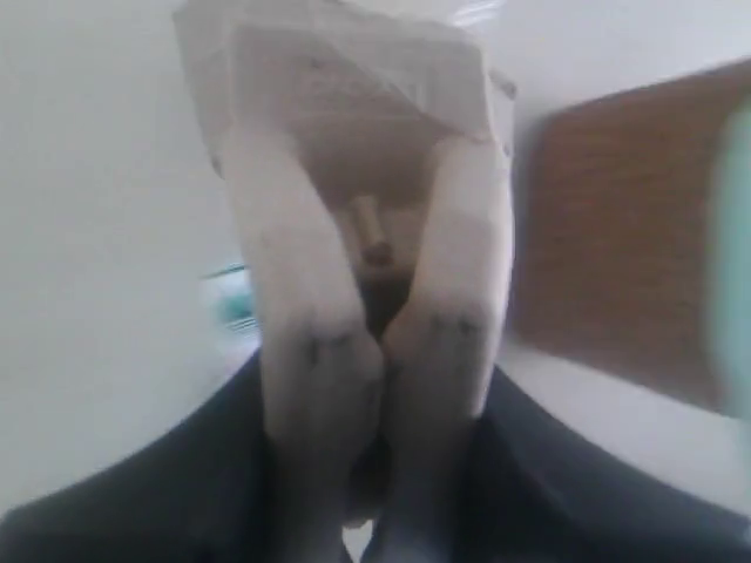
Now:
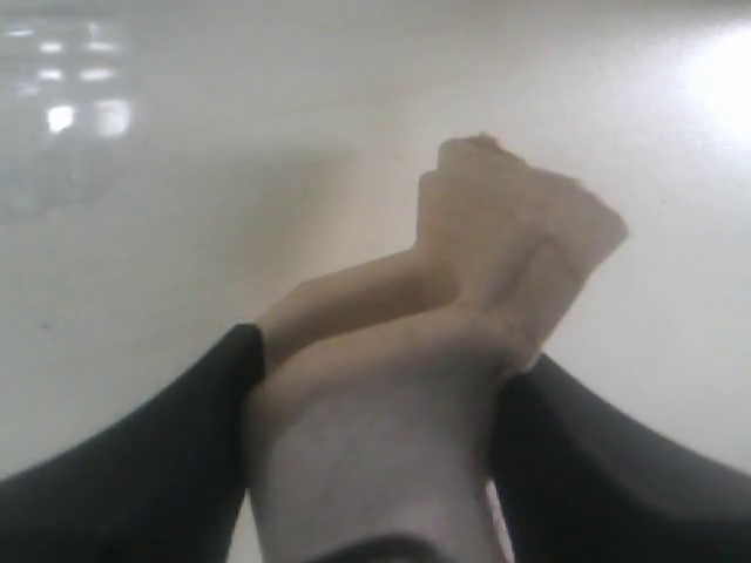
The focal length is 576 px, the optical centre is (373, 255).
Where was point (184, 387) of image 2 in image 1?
on the gripper
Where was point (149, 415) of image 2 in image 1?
on the gripper
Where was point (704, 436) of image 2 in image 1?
out of view
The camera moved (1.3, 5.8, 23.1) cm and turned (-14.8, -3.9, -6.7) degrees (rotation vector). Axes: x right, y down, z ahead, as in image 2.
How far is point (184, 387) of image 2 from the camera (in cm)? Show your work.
Match in image 1: it moves with the camera, so can't triangulate
Depth ≈ 9.6 cm
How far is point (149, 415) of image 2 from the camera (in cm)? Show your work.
Match in image 1: it moves with the camera, so can't triangulate
Depth ≈ 8.7 cm
